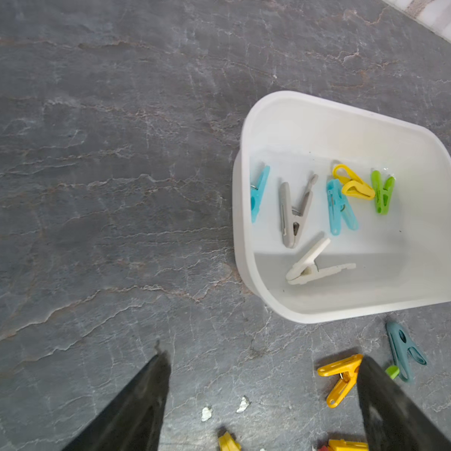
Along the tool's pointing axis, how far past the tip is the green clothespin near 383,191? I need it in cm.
Roughly 21.9cm ahead of the tips.

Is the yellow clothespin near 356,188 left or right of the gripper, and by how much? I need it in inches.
4.0in right, roughly.

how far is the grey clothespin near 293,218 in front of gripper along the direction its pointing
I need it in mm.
I'd say 149mm.

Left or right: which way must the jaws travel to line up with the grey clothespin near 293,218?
Right, as far as I can tell.

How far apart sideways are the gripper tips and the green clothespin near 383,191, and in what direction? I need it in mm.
Roughly 145mm right.

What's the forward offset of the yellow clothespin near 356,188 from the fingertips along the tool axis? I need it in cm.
Looks like 19.0cm.

